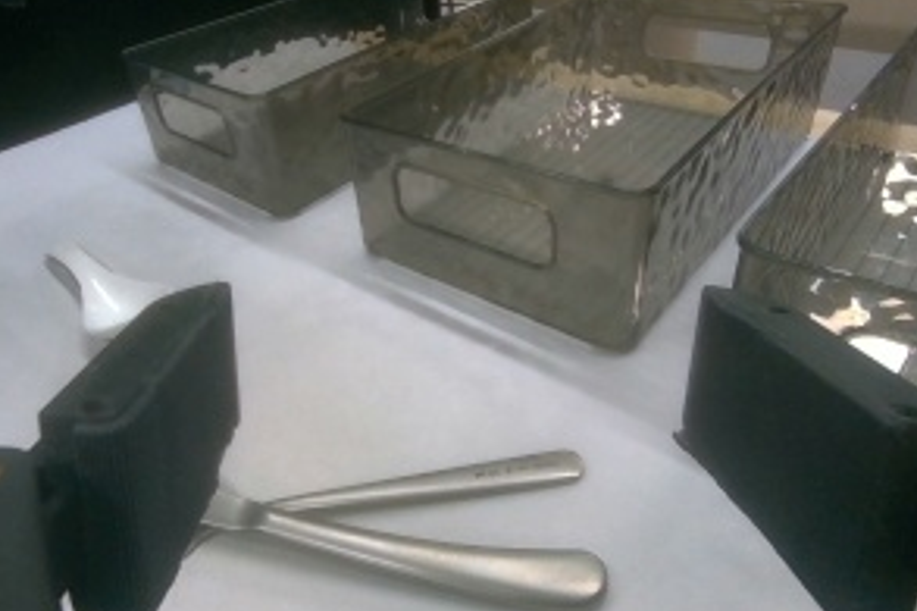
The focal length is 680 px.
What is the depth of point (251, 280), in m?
0.352
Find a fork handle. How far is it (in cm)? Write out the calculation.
Position in the image: (536, 578)
Edge pixels: (287, 541), (606, 586)
Apparent size = √((606 - 287)² + (586 - 541)²) = 322 px
Real size ≈ 10.1 cm
Depth = focal length × real size / apparent size = 680 × 10.1 / 322 = 21.3 cm
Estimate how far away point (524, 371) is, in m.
0.279
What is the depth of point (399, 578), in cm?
21.1
